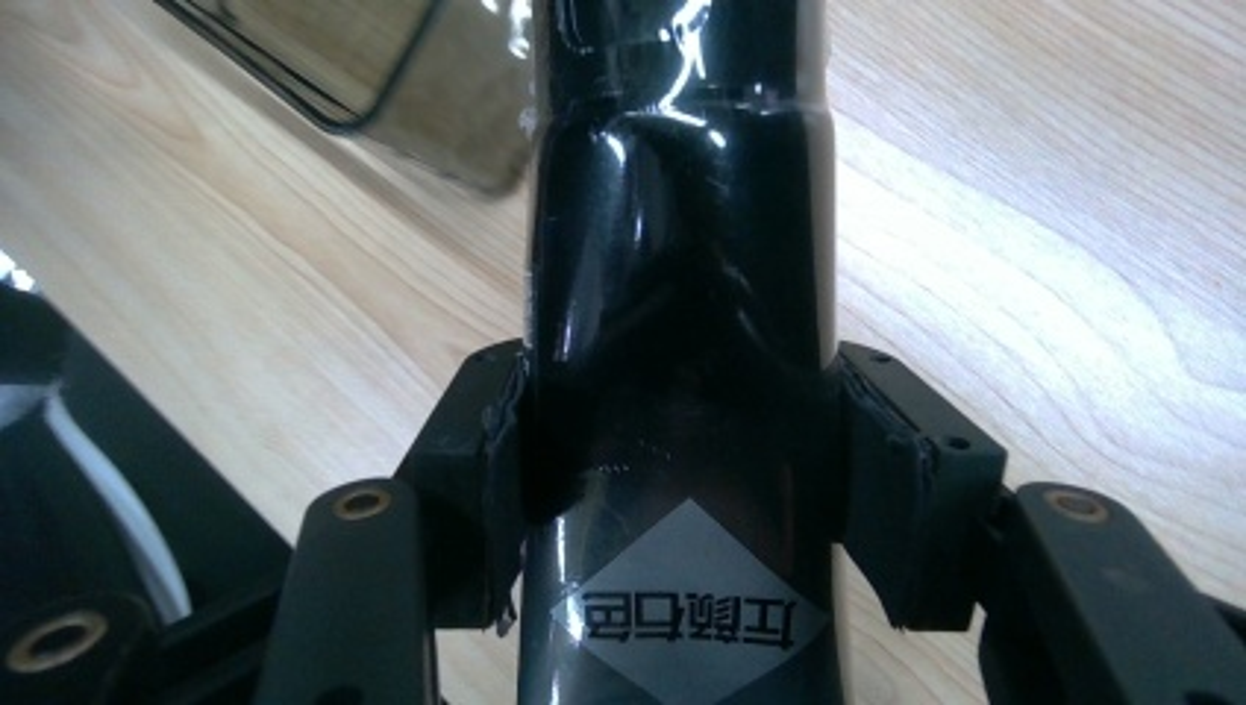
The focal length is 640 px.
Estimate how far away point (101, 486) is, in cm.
36.8
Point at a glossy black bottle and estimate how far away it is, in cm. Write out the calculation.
Pixel: (677, 612)
Edges: (530, 352), (827, 352)
Apparent size = 827 - 530 = 297 px
Physical size ≈ 3.9 cm
Distance from the camera = focal length × physical size / apparent size = 640 × 3.9 / 297 = 8.4 cm
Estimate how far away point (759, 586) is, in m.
0.077
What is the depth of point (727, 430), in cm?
7.8
